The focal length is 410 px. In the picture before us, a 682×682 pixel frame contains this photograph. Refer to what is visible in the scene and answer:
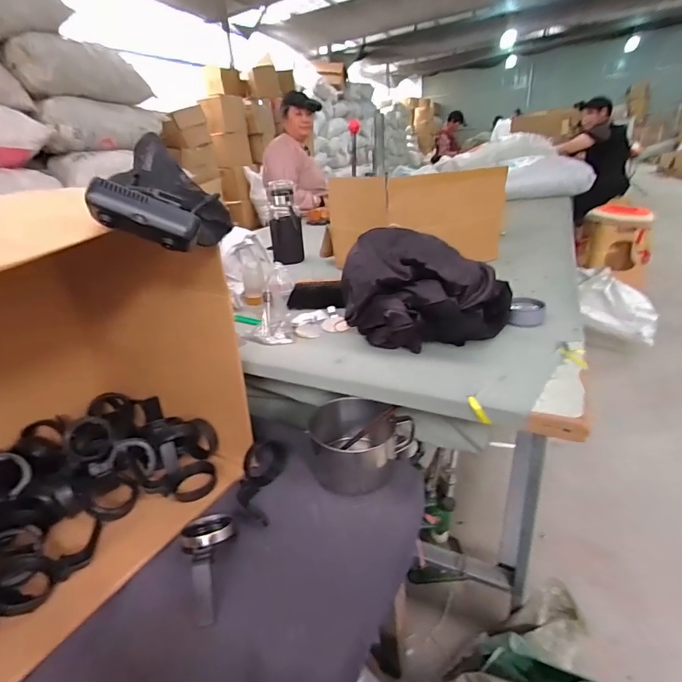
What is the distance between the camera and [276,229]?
43.81 inches

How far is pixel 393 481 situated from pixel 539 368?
357mm

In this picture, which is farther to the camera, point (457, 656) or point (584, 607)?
point (584, 607)

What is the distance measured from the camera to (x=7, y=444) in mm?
697

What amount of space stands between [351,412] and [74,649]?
452mm

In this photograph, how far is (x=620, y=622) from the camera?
97.8 centimetres

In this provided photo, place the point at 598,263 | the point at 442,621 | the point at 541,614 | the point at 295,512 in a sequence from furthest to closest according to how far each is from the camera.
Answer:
the point at 598,263
the point at 442,621
the point at 541,614
the point at 295,512

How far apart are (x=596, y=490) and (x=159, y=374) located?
4.202 ft

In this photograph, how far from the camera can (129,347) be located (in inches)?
28.58

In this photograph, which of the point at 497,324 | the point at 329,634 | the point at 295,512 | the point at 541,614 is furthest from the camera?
the point at 541,614

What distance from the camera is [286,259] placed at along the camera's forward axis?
3.779 ft

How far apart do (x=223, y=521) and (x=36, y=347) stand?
0.466m

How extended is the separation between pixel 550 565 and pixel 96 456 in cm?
114.5

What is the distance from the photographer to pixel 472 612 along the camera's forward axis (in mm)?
918

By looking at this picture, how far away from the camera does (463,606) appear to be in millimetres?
926

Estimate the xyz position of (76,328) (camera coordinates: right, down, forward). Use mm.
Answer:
(-483, -23, 743)

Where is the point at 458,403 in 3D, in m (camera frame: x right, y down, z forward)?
(0.146, 0.077, 0.508)

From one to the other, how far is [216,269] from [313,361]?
196mm

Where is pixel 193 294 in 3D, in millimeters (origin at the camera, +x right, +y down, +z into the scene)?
(-216, -68, 599)

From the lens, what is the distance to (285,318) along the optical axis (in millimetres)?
708

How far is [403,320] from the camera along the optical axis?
59.8 cm

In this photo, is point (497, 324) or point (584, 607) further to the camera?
point (584, 607)
